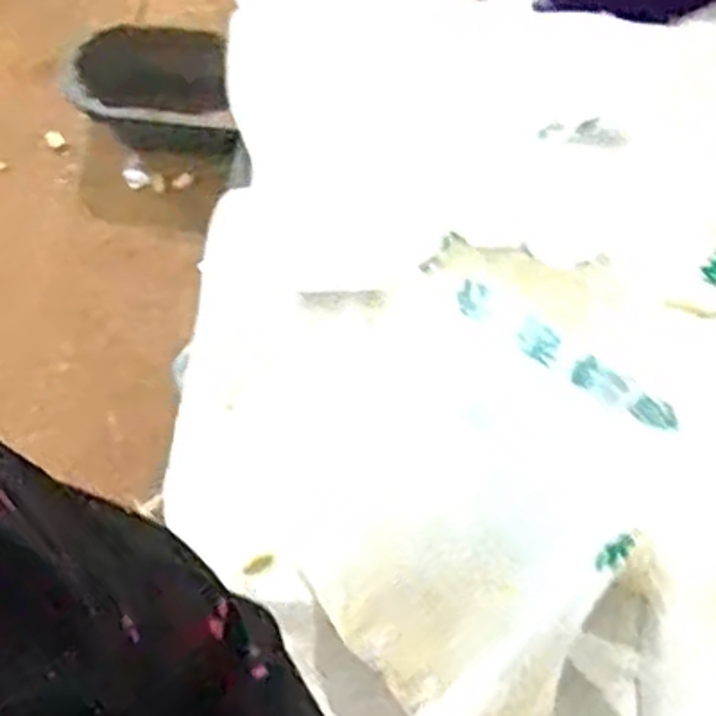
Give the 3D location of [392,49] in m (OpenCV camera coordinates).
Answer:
(0.026, -0.233, 0.770)

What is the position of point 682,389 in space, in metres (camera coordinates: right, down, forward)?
(0.223, 0.022, 0.712)

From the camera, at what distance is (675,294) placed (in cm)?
74.0

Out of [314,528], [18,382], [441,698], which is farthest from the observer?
[18,382]

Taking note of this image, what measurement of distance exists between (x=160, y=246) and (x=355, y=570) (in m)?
0.848

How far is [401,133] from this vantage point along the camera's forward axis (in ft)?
2.500

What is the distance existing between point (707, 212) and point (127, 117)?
898mm

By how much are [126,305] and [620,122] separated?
818 millimetres

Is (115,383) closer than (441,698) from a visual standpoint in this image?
No

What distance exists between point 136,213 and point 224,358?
73.0cm

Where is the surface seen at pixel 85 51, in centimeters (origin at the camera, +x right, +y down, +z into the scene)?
(-37.5, -42.2, 138.0)

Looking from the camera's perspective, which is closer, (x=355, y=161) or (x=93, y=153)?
(x=355, y=161)

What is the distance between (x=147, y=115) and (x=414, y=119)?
0.756 meters

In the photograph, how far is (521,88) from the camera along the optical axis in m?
0.769

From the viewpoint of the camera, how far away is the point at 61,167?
4.689 ft

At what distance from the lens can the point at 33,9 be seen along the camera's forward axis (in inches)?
58.29

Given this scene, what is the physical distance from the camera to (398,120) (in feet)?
2.503

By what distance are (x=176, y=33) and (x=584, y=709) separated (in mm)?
1097

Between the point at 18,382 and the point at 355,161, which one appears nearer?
the point at 355,161

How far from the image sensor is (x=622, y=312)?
2.404ft

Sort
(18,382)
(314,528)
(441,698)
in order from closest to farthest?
(441,698) < (314,528) < (18,382)

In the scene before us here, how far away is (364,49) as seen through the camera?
0.773 metres

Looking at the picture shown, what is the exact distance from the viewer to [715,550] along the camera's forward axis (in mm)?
707
